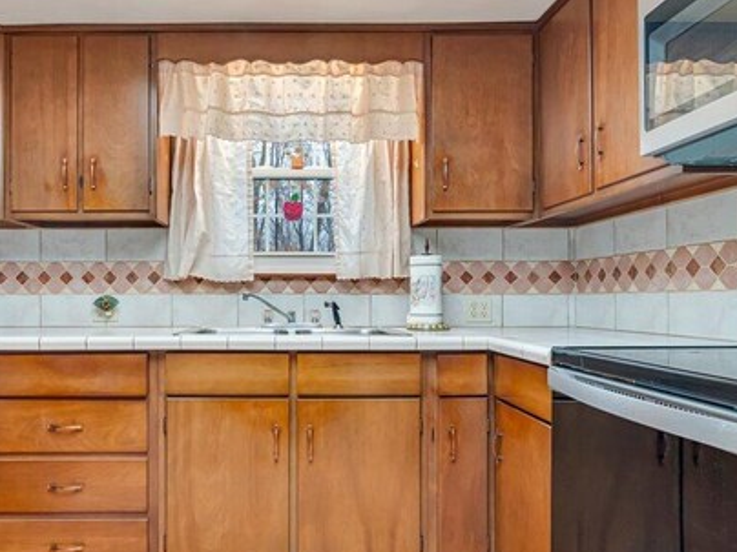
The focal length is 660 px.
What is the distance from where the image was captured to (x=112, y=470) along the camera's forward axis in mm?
2082

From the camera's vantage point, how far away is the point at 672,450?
1.18 metres

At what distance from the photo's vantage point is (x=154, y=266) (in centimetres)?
270

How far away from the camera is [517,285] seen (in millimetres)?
2898

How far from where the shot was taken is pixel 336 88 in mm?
2564

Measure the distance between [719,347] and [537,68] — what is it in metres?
1.30

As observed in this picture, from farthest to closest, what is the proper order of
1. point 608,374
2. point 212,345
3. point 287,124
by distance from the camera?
point 287,124, point 212,345, point 608,374

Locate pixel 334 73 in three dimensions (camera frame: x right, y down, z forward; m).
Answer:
(-0.14, -0.77, 2.54)

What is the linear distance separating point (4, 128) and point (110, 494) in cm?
143

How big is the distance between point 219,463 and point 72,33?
66.7 inches

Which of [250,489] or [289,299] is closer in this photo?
[250,489]

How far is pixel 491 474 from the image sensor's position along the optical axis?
2219 mm

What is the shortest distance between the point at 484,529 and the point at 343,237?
1238mm

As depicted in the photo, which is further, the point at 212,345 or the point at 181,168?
the point at 181,168

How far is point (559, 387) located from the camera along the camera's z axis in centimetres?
157

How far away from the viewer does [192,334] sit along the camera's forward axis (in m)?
2.22

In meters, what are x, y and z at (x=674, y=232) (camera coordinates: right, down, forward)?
(0.98, -0.14, 2.29)

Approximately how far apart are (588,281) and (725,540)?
5.98 ft

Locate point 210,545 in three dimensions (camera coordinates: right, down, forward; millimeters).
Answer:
(-525, 899, 2110)

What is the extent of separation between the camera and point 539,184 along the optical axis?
2607mm

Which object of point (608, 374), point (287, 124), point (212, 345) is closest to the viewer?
point (608, 374)

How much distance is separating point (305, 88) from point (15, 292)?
58.1 inches

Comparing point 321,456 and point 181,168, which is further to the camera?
point 181,168
